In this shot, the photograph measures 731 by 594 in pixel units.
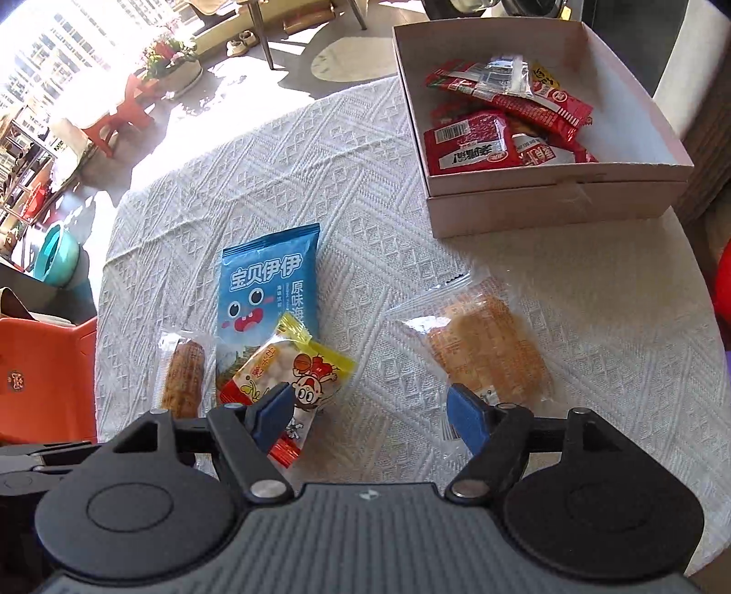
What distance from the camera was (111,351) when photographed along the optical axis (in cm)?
29.0

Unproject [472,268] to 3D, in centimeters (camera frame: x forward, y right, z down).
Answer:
(22.2, 6.9, -2.8)

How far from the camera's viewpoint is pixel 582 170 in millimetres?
157

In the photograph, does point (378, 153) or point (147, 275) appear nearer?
point (378, 153)

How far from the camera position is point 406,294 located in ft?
0.75

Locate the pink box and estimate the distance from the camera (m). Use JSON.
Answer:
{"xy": [548, 201], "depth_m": 0.188}

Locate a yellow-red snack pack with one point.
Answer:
(283, 375)

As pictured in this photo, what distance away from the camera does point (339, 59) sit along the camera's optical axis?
1.13m

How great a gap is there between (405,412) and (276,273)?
5.21 inches

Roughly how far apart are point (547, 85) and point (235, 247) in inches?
11.78

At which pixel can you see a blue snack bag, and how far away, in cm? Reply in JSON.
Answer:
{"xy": [270, 293], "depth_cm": 23.7}

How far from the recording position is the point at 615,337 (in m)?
0.18

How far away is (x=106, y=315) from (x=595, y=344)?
464 mm

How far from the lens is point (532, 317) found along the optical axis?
0.20 meters

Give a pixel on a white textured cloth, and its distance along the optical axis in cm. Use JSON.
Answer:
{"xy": [366, 206], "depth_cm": 25.6}

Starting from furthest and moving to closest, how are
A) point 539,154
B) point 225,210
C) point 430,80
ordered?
point 225,210, point 430,80, point 539,154

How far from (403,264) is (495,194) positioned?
81mm

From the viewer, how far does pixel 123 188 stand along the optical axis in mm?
1309

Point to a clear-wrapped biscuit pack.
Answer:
(489, 352)

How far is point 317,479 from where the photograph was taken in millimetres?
207

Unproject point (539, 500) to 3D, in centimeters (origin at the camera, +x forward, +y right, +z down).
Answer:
(4.9, 3.0, 3.4)

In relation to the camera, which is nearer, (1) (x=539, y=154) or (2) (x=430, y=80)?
(1) (x=539, y=154)
